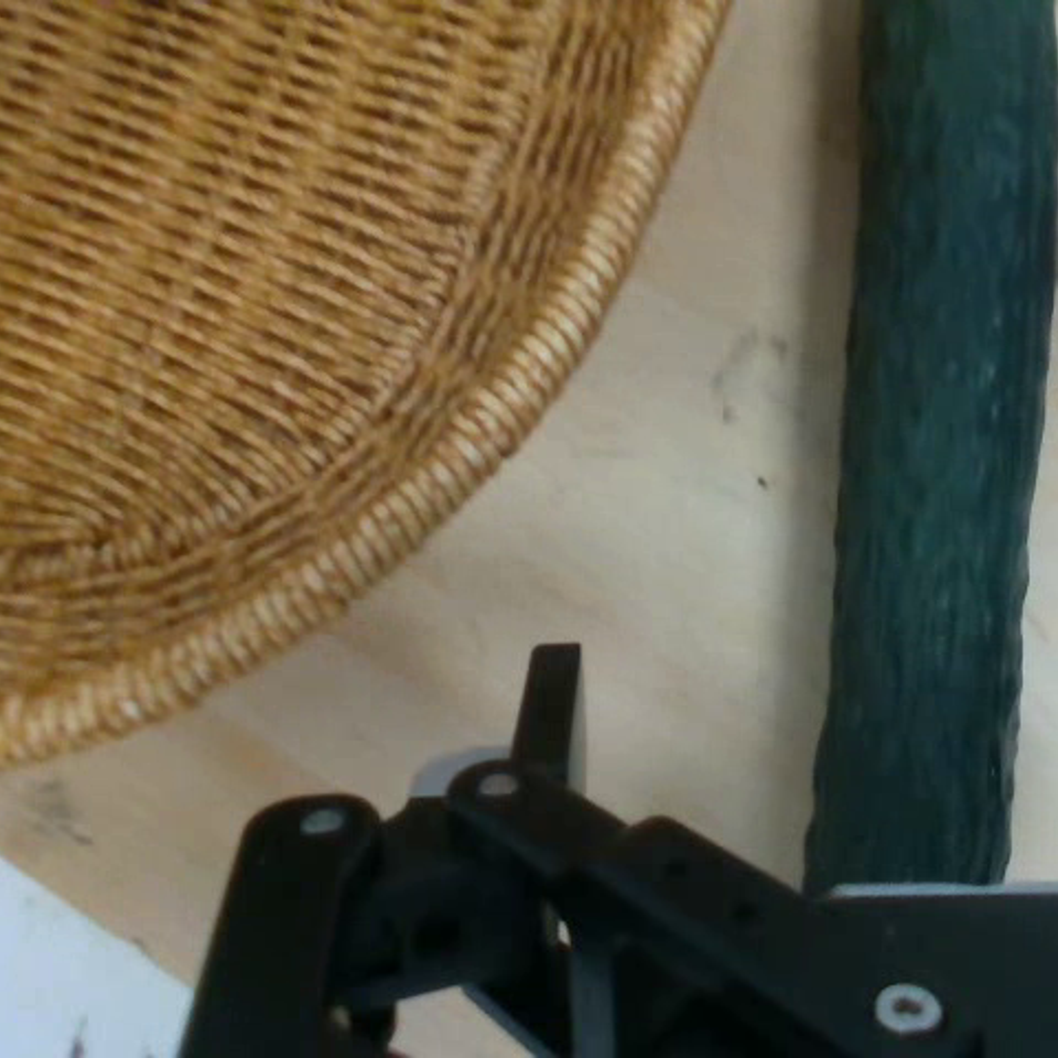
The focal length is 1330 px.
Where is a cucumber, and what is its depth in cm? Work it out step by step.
Pixel: (964, 122)
Endpoints: (842, 440), (1036, 453)
Size in pixels = √((1036 − 842)² + (453 − 440)²) = 194 px
Real size ≈ 3.5 cm
Distance from the camera = focal length × real size / size in pixels = 1330 × 3.5 / 194 = 24.0 cm
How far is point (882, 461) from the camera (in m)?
0.243
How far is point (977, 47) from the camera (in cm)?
25.2
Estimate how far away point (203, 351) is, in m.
0.278
